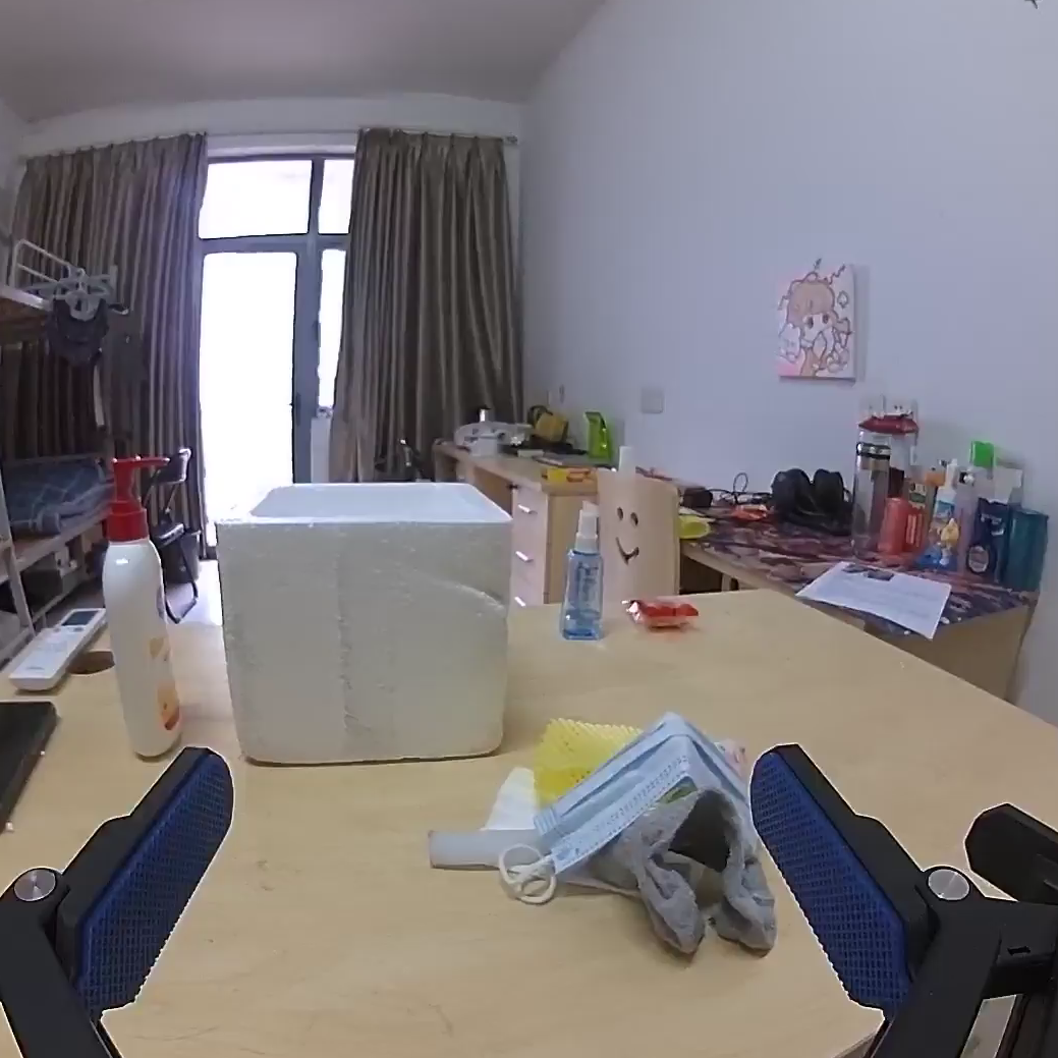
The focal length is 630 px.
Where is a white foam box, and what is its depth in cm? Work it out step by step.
Location: (365, 622)
Edge pixels: (222, 624), (507, 624)
Size in the image = 507 - 222 = 285 px
Physical size ~ 17.5 cm
Distance from the camera = focal length * physical size / size in the image = 630 * 17.5 / 285 = 38.7 cm
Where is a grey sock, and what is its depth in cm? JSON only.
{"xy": [692, 868], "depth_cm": 23.9}
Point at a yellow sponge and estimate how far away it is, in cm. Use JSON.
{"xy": [575, 743], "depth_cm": 38.7}
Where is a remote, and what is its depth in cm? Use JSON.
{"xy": [56, 646], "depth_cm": 49.3}
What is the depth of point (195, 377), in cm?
339.7
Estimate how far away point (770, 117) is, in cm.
139.3
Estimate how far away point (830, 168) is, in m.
1.233
